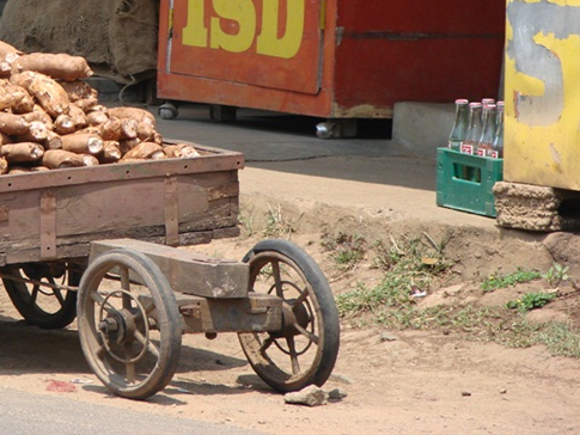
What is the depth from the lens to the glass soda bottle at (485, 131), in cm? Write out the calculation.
Edges: (490, 99), (483, 156)
Real size across the line of sight ≈ 27.6 cm
Size in pixels = √((490 - 483)² + (156 - 99)²) = 57 px
Focal length ≈ 2830 px
Depth = focal length · real size / size in pixels = 2830 · 27.6 / 57 = 1370.3 cm
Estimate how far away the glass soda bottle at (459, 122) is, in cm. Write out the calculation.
Edges: (464, 98), (454, 151)
Real size across the line of sight ≈ 25.8 cm
Size in pixels = √((464 - 454)² + (151 - 98)²) = 54 px
Depth = focal length · real size / size in pixels = 2830 · 25.8 / 54 = 1352.1 cm
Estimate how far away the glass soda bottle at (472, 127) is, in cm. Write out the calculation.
Edges: (477, 101), (467, 153)
Real size across the line of sight ≈ 25.5 cm
Size in pixels = √((477 - 467)² + (153 - 101)²) = 53 px
Depth = focal length · real size / size in pixels = 2830 · 25.5 / 53 = 1361.6 cm
